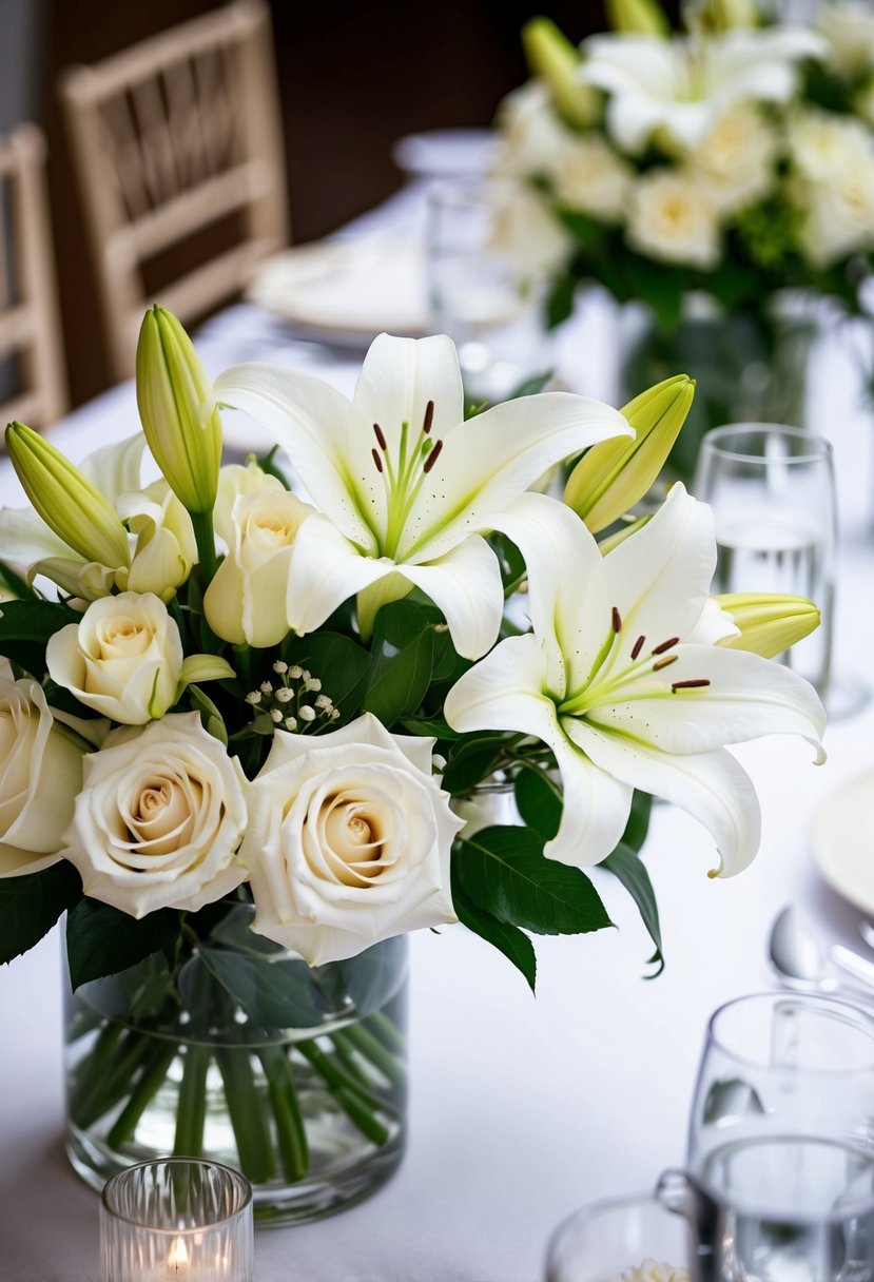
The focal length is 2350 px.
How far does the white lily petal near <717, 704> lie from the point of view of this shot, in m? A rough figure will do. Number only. 0.85
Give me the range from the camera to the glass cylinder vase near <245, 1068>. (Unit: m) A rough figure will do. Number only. 0.92
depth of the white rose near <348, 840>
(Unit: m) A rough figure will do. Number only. 0.81
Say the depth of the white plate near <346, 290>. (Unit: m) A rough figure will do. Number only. 2.07
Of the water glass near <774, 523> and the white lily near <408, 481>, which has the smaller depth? white lily
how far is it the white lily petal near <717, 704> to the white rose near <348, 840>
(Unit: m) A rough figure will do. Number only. 0.15
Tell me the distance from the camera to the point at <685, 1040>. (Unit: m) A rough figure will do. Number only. 1.07
